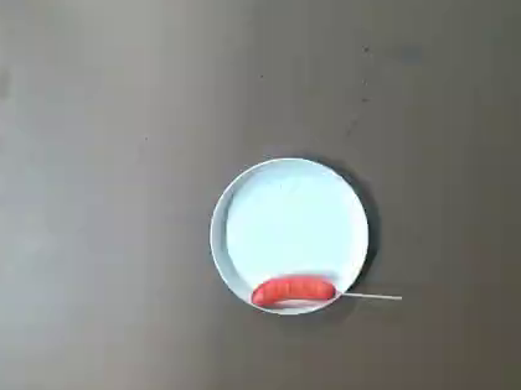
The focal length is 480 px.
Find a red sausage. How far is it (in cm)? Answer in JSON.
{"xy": [278, 290], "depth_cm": 55.8}
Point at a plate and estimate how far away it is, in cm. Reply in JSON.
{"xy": [289, 218], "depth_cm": 57.1}
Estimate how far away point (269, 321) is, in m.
0.593
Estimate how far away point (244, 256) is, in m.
0.580
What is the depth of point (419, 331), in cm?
58.3
